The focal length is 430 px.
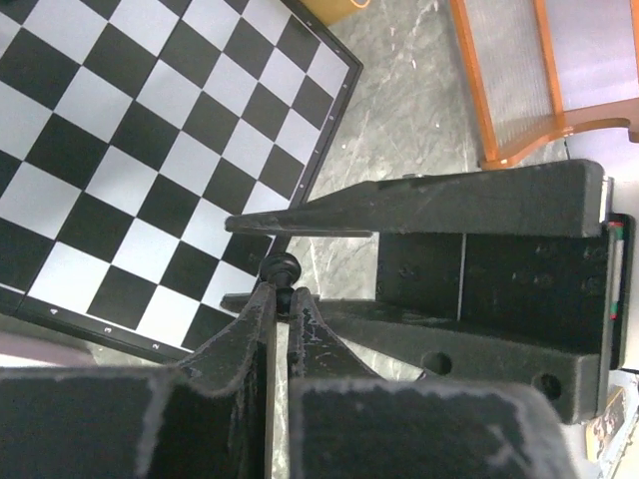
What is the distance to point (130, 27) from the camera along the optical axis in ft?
0.831

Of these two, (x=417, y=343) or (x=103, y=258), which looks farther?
(x=103, y=258)

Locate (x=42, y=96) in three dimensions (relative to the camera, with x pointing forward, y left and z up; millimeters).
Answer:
(227, 150, 78)

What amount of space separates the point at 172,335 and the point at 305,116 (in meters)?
0.188

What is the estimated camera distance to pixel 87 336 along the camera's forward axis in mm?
246

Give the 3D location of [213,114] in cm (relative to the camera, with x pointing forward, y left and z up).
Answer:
(28.8, 7.2, 8.4)

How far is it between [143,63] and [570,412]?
0.274 metres

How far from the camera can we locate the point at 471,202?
0.140m

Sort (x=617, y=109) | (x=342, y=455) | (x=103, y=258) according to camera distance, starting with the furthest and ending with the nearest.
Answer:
1. (x=617, y=109)
2. (x=103, y=258)
3. (x=342, y=455)

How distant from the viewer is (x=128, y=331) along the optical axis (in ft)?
0.854

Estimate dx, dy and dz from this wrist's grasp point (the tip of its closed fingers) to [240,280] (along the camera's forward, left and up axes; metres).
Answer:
(0.156, 0.046, -0.011)

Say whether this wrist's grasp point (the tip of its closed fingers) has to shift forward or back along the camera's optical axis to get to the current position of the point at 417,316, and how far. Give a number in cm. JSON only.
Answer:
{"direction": "forward", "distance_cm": 2.1}

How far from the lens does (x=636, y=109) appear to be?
0.470 metres

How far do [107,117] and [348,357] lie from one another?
0.229 meters

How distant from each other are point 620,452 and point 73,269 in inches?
39.65

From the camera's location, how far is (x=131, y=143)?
0.840 ft

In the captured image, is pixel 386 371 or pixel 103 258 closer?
pixel 103 258

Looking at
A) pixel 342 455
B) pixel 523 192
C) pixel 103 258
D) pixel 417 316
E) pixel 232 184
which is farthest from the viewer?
pixel 232 184

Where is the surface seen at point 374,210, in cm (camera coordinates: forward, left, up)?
(14.9, -1.9, 1.0)

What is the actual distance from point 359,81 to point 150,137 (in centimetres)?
20.5

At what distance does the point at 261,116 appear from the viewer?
31.0 centimetres

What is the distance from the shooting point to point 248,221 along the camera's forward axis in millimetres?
158

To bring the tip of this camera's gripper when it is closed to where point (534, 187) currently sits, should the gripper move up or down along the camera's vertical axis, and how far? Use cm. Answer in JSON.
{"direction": "up", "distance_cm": 3.4}

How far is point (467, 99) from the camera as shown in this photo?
490 mm

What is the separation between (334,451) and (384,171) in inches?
15.57

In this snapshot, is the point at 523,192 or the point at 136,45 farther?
the point at 136,45

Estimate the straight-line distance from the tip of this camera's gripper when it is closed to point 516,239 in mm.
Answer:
81
